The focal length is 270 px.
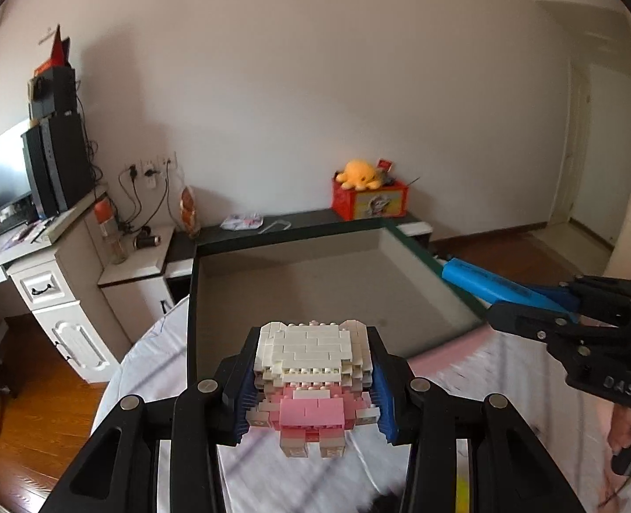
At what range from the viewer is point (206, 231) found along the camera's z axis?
3.822ft

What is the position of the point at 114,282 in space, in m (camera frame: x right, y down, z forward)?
(-0.756, 0.091, 0.811)

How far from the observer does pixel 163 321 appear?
288 mm

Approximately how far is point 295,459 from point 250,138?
118.1cm

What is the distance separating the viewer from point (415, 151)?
4.516 ft

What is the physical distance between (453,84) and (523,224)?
5.568ft

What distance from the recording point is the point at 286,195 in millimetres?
1282

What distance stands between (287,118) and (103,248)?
96.8cm

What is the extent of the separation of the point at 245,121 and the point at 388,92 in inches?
28.82

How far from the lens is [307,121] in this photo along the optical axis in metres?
1.133

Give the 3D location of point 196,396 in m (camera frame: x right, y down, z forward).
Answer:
(-0.035, 0.041, 0.067)

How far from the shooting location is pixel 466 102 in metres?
1.303

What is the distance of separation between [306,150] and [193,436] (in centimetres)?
127.1

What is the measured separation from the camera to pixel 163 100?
87.5 centimetres

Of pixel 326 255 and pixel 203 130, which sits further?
pixel 203 130

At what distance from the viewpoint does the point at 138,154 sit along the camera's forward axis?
94.7 cm

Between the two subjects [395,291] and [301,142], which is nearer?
[395,291]

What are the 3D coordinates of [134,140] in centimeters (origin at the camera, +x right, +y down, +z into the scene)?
(-78.7, -51.5, 90.6)

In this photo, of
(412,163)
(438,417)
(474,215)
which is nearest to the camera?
(438,417)

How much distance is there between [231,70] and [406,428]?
49.37 inches

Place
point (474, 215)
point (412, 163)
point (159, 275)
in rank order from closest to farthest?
point (159, 275)
point (412, 163)
point (474, 215)

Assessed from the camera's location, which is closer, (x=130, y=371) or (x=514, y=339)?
(x=130, y=371)

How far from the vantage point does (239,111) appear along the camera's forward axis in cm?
101.7
